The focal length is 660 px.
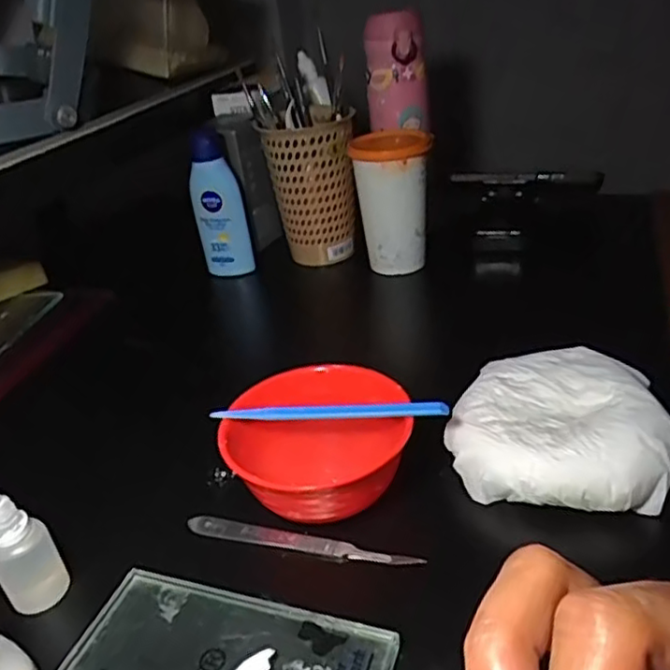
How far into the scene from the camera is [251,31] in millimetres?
1054

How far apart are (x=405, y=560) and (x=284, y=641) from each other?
0.08 m

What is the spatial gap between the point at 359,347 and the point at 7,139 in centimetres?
39.3

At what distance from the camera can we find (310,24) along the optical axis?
1168 mm

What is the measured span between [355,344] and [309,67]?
0.31 m

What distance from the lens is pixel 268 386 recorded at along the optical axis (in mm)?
417

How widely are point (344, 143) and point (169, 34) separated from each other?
0.742 ft

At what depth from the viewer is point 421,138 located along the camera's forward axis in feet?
1.99

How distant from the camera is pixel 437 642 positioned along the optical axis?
0.41 m

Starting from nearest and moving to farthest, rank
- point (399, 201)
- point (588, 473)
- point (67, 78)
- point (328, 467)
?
point (588, 473) < point (328, 467) < point (67, 78) < point (399, 201)

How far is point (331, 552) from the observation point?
1.183 feet

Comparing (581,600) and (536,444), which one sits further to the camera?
(536,444)

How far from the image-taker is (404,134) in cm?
63.1

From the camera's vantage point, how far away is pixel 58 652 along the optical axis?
478mm

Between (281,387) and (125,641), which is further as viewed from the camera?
(281,387)

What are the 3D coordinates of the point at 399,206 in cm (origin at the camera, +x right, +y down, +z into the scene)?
(5.9, -11.8, 60.5)

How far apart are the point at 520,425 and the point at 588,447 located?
4.0 centimetres

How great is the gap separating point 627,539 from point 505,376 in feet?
0.38

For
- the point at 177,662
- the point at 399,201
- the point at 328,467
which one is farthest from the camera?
the point at 399,201

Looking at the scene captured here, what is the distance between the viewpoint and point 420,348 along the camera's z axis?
709 millimetres

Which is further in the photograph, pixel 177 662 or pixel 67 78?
pixel 67 78

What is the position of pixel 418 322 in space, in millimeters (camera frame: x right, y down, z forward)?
(88, -13, 692)

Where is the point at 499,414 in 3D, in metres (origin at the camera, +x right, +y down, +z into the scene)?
(0.097, 0.047, 0.390)
